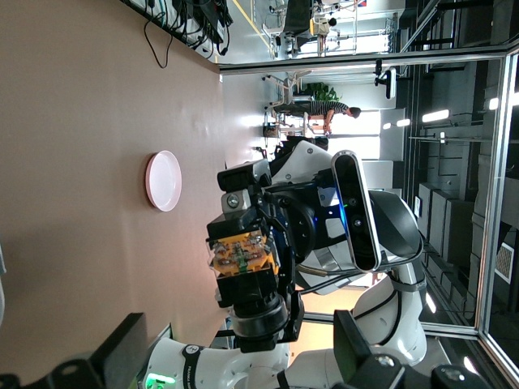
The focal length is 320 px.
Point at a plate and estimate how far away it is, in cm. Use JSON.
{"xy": [163, 172], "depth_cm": 96.0}
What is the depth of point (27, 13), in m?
0.536
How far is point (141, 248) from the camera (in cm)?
86.7
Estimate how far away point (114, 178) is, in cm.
75.8
